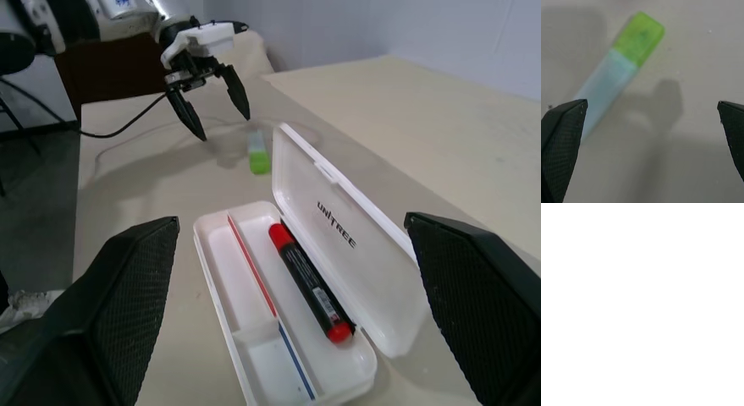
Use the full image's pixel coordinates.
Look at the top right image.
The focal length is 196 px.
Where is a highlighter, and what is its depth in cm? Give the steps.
Location: (621, 66)
Opposite edges: (598, 65), (626, 86)
Span in pixels = √((626 − 598)² + (86 − 65)²) = 35 px
True span ≈ 2.6 cm
Distance from the camera = focal length × true span / span in pixels = 196 × 2.6 / 35 = 14.6 cm
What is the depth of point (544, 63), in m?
0.15
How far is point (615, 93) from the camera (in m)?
0.14
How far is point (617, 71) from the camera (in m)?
0.14
